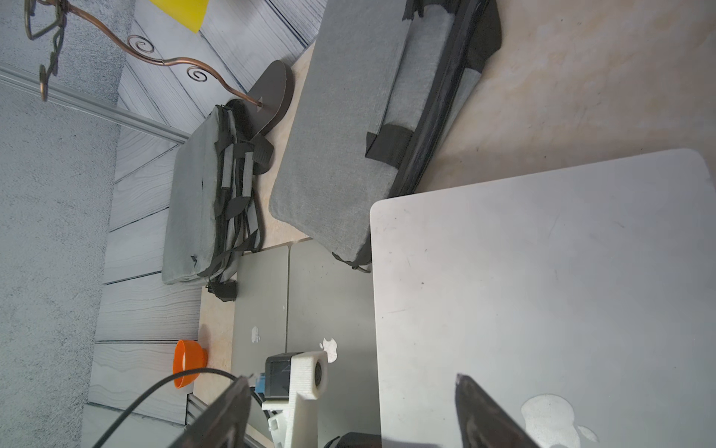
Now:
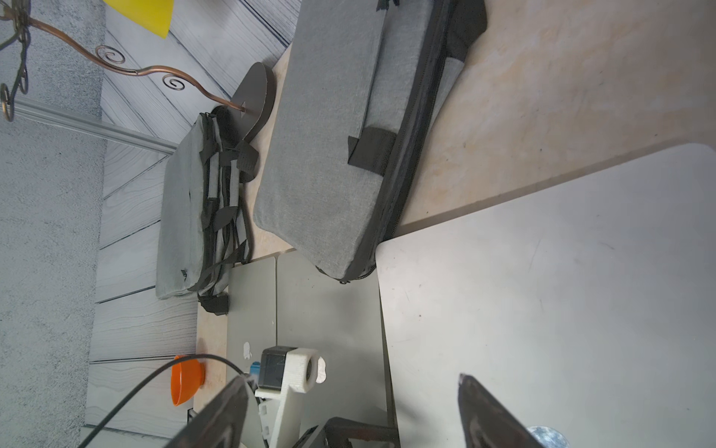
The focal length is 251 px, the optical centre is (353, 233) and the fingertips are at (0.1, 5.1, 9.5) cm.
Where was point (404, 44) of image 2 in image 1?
[425, 52]
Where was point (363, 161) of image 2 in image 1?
[380, 155]
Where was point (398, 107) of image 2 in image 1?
[416, 107]
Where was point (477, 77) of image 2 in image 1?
[491, 90]
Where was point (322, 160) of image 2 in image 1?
[341, 155]
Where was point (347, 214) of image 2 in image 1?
[364, 204]
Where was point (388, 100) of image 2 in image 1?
[407, 101]
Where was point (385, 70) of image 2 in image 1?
[406, 73]
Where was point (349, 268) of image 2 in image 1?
[361, 251]
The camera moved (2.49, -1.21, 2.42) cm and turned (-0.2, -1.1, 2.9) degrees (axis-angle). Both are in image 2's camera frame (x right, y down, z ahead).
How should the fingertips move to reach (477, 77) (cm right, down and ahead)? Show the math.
In image 1: (491, 90)
Lens distortion: small
With the camera's turn undone = (491, 90) rotated by (0.2, 1.1, -2.9) degrees = (490, 80)
Shift in x = 490 - 477 = 13 px
Pixels from centre = 490 - 353 = 137 px
Depth = (focal length * move right - pixels from centre * move ahead) / shift = (251 * 2.49 - 137 * 2.42) / 13 = (624.99 - 331.54) / 13 = 293.45 / 13 = 22.6 cm
Right of the camera: about 11.1 cm
Down from the camera: about -13.1 cm
Offset = (right, down, depth) - fingertips = (11.1, -13.1, 22.6) - (0.1, 5.1, 9.5) = (11.0, -18.2, 13.1) cm
Would the fingertips close on that exact spot? no
